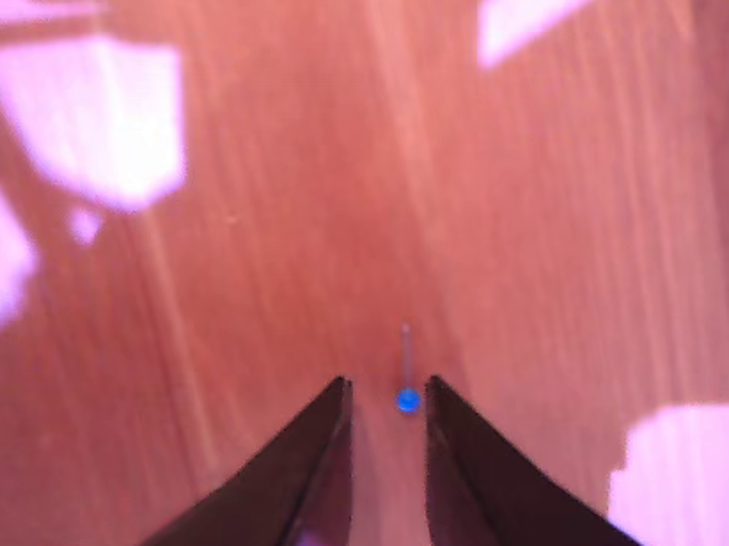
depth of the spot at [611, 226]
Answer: It's 5.4 inches away.
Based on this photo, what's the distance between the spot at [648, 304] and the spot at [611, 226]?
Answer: ~0.6 inches
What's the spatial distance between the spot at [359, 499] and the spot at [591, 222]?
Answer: They're about 2.5 inches apart.
